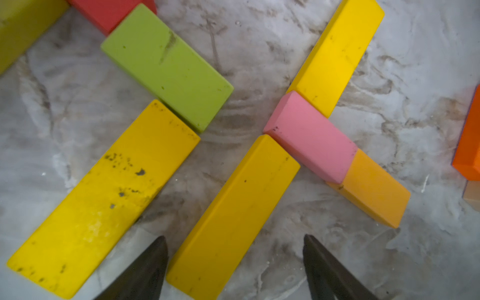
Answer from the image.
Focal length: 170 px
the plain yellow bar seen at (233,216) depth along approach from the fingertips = 5 mm
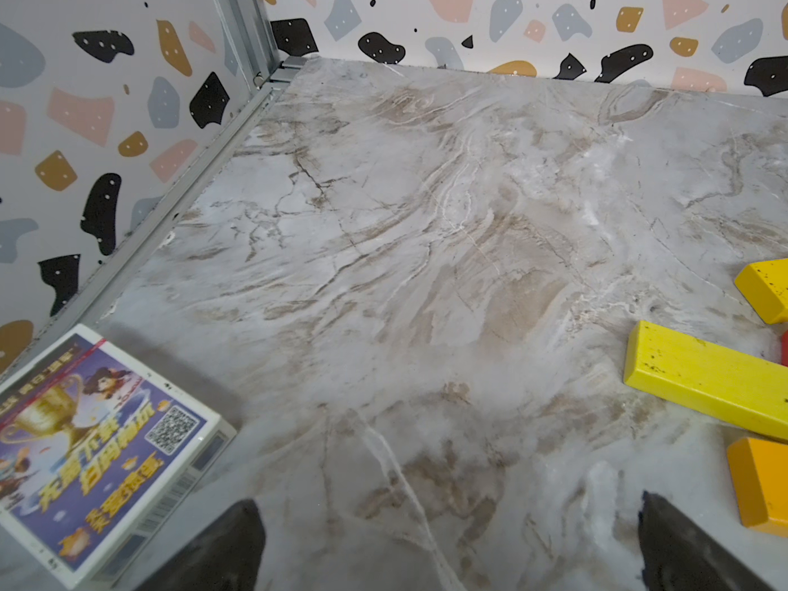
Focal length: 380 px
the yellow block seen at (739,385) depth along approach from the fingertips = 72 mm
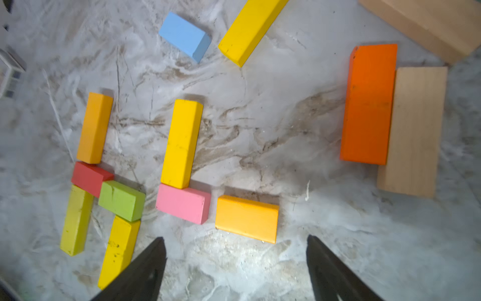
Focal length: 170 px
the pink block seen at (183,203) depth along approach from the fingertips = 74 mm
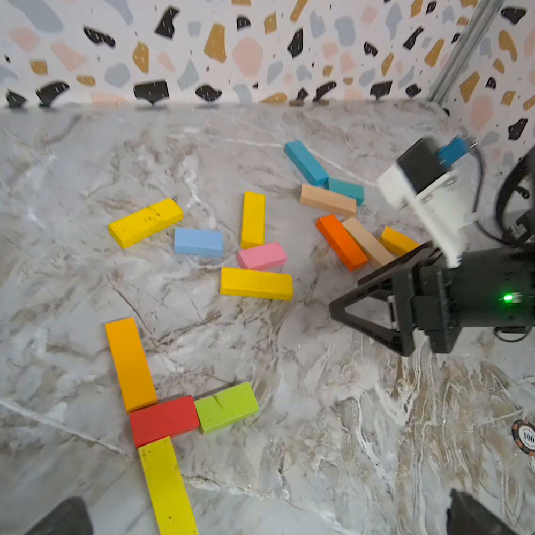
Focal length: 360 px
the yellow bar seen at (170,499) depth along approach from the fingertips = 145 mm
